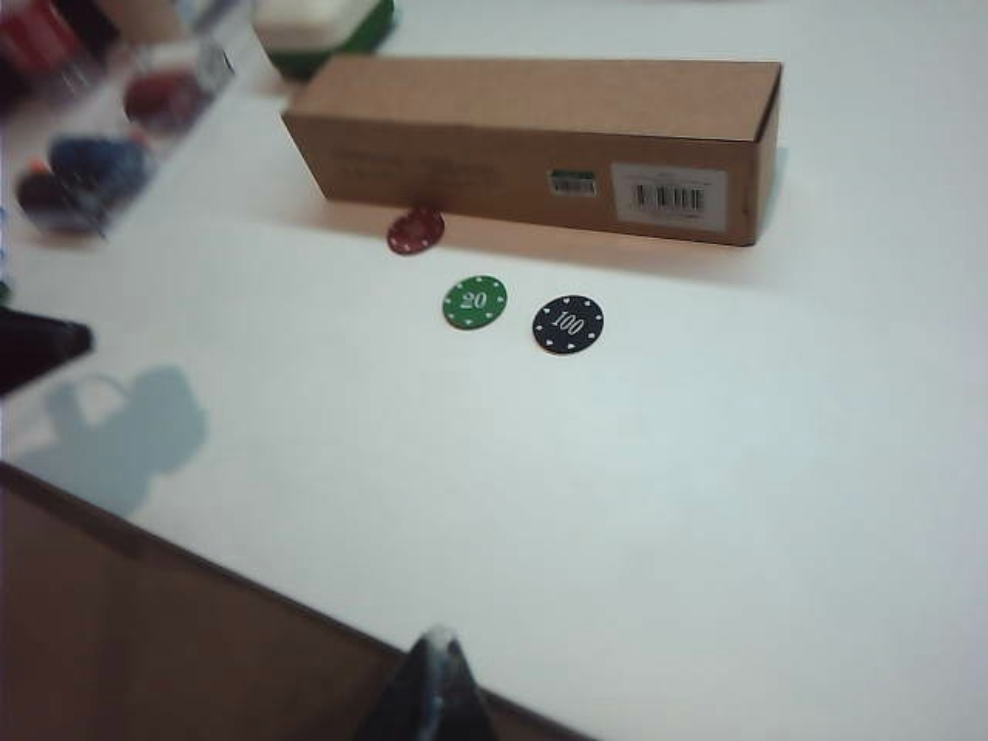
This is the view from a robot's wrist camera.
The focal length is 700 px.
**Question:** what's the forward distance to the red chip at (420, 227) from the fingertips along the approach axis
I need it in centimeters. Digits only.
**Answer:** 36.8

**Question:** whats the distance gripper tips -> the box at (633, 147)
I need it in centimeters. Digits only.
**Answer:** 30.7

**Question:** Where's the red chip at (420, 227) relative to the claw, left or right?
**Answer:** left

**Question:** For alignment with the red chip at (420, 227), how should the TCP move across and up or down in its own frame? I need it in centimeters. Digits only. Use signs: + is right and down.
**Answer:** (-5.2, 7.7)

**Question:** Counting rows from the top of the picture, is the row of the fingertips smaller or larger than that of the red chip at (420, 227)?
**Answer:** larger

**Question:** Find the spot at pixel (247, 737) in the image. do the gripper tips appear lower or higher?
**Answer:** higher

